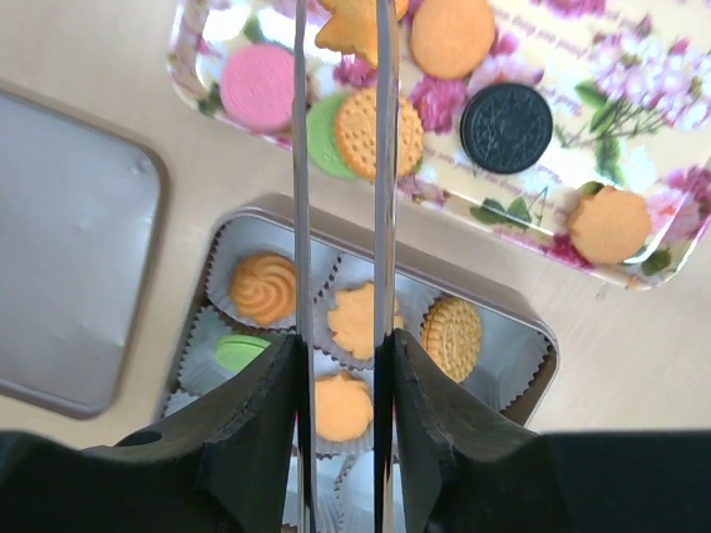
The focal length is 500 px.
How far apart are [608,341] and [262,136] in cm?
23.4

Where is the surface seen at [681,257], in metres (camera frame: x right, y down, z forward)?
(0.177, -0.005, 0.264)

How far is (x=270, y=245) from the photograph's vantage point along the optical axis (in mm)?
286

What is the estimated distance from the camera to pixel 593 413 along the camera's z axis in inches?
12.07

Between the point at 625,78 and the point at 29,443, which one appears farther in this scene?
the point at 625,78

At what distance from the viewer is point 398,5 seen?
24.6cm

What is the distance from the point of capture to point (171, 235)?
294 millimetres

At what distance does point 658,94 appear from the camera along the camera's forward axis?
0.839 feet

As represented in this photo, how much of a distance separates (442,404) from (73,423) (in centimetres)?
32.8

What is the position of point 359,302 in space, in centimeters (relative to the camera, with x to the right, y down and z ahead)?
(0.2, 2.1, 28.3)

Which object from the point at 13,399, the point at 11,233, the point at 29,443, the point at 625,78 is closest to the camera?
the point at 29,443

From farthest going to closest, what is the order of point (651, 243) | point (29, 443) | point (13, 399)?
1. point (13, 399)
2. point (651, 243)
3. point (29, 443)

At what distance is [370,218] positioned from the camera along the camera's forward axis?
286 mm

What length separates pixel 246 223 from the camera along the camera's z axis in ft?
0.923

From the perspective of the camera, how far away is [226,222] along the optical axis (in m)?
0.240

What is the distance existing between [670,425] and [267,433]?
31.4 cm

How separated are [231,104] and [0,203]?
15.9 centimetres

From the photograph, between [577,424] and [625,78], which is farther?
[577,424]

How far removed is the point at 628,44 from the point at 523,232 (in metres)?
0.107

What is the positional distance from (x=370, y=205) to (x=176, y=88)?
0.119m

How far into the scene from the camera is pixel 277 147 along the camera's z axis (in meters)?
0.278

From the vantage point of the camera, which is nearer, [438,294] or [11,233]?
[438,294]

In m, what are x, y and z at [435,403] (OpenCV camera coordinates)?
(0.015, 0.025, 0.089)
